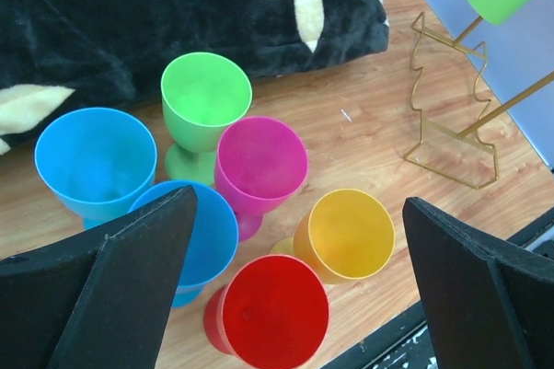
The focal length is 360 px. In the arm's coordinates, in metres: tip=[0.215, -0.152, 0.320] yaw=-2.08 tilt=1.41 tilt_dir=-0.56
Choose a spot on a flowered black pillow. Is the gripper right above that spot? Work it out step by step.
Flowered black pillow: at (103, 6)
Where the gripper would land: (238, 271)
Offset right in the picture ≈ -0.150 m
Offset up in the picture ≈ 0.209 m
Picture right, in the arm's axes = (cos(yaw), sin(yaw)) = (cos(-2.08), sin(-2.08)) = (-0.487, -0.873)
Picture up, in the arm's axes = (-sin(yaw), cos(yaw)) = (0.873, -0.487)
Move = offset right · picture right + offset up · picture up = -0.150 · (-0.487, -0.873) + 0.209 · (0.873, -0.487) = (0.256, 0.029) m
Target = tip + move = (0.215, -0.152) + (0.256, 0.029) = (0.471, -0.123) m
Distance to move = √(0.256² + 0.029²) = 0.258 m
Lined up (within 0.02 m)? 0.258 ≥ 0.02, so no
